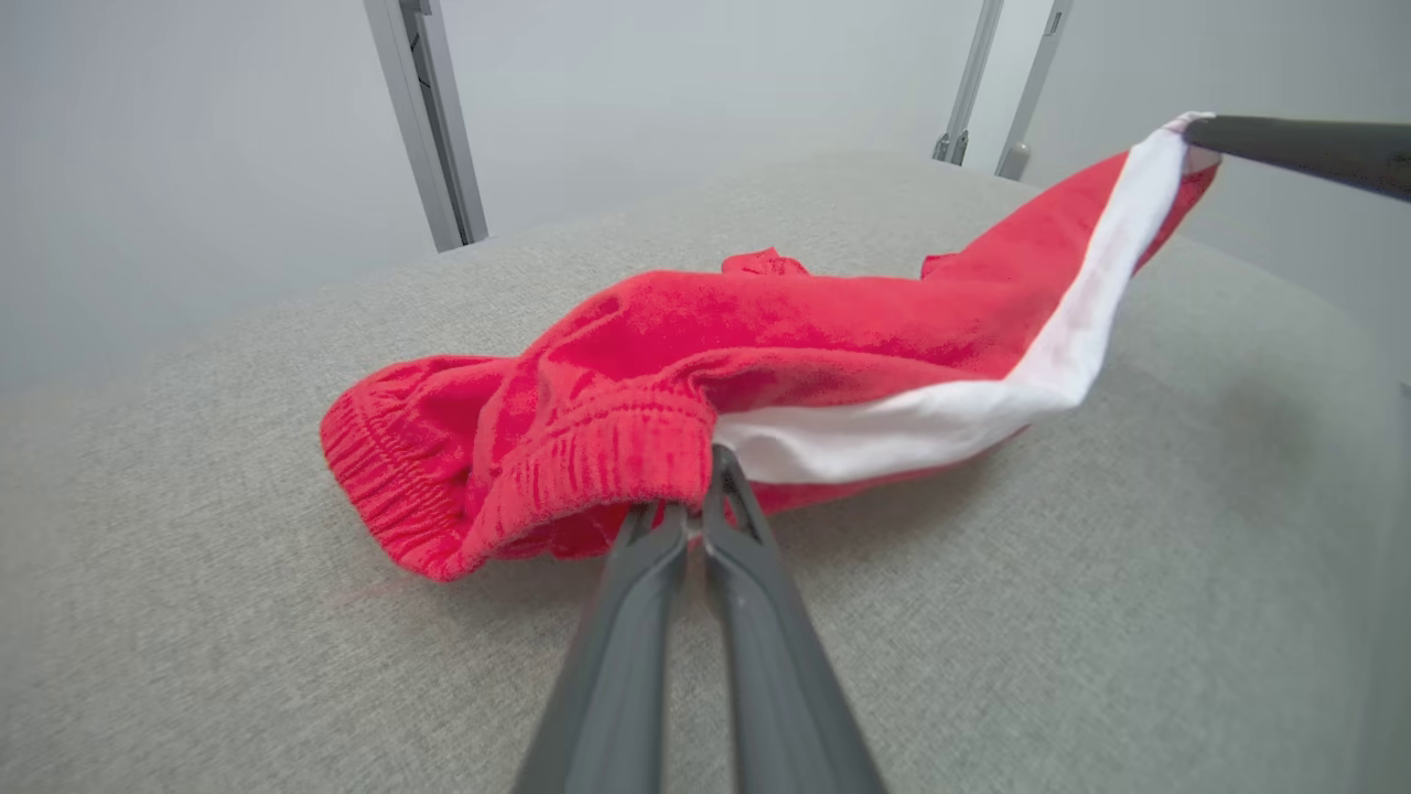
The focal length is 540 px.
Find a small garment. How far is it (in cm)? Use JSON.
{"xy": [860, 378], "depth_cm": 13.7}
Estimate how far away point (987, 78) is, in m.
1.06
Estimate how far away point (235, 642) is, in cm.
14.3
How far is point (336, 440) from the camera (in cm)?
15.0
